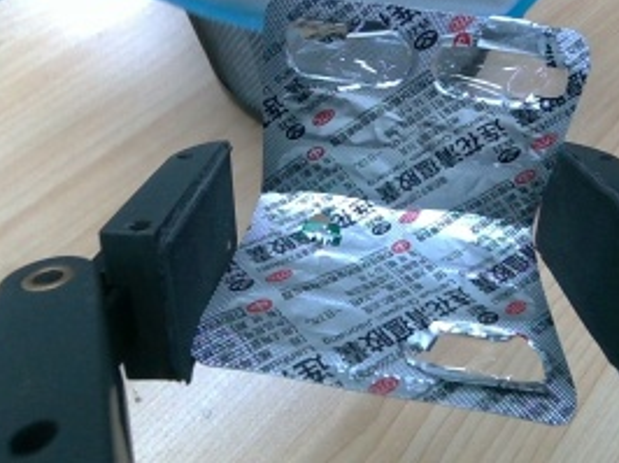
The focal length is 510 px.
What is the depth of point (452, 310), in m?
0.097
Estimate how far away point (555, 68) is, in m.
0.105
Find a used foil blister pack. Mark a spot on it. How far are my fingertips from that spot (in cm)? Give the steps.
Where the fingertips would meet: at (400, 192), depth ≈ 11.2 cm
Used foil blister pack: at (378, 298), depth ≈ 9.9 cm
Ahead = object depth - fingertip depth = 9.9 - 11.2 = -1.3 cm
Right of the fingertips ≈ -0.6 cm
Down from the fingertips ≈ 2.0 cm
Distance = sqrt(ahead^2 + right^2 + down^2) = sqrt((-1.3)^2 + (-0.6)^2 + 2.0^2) = 2.5 cm
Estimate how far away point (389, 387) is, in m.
0.086
